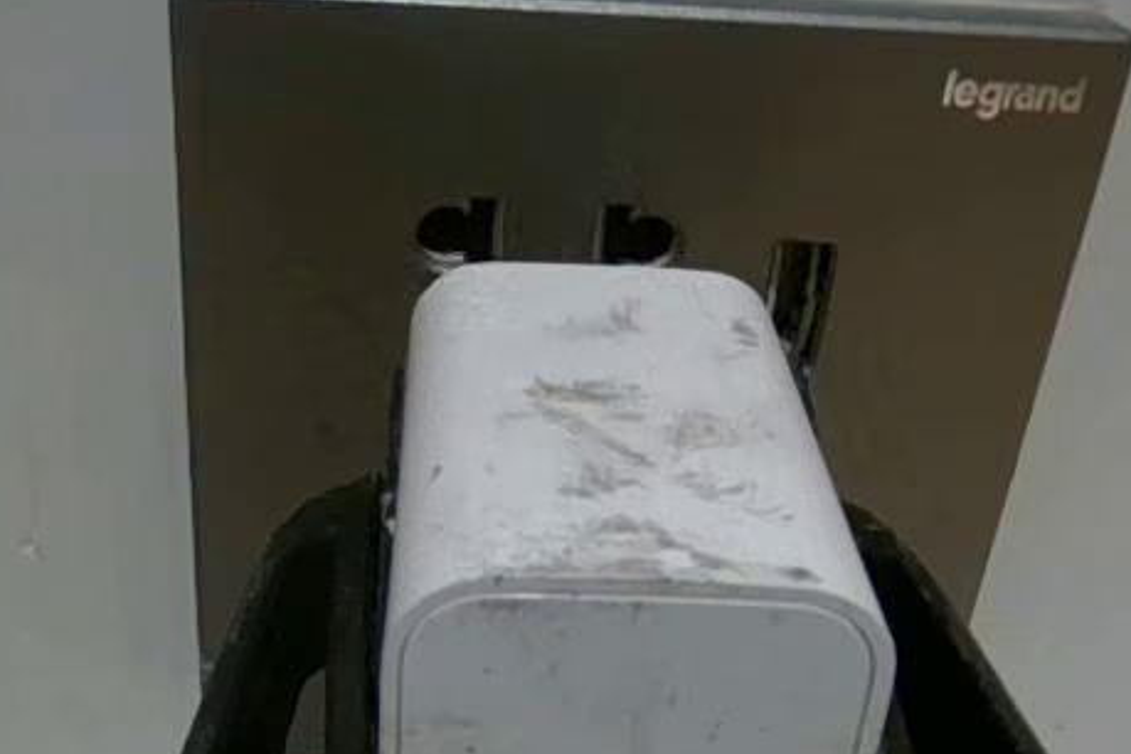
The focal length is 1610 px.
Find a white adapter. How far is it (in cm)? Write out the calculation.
Pixel: (632, 688)
Edges: (381, 739), (879, 748)
Apparent size = sqrt((879 - 381)^2 + (748 - 739)^2) = 498 px
True size ≈ 3.1 cm
Distance = focal length * true size / apparent size = 1610 * 3.1 / 498 = 10.0 cm
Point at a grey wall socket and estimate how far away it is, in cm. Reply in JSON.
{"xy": [321, 195], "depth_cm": 15.1}
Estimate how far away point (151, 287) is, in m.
0.166
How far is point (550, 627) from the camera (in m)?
0.093
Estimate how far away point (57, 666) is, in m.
0.194
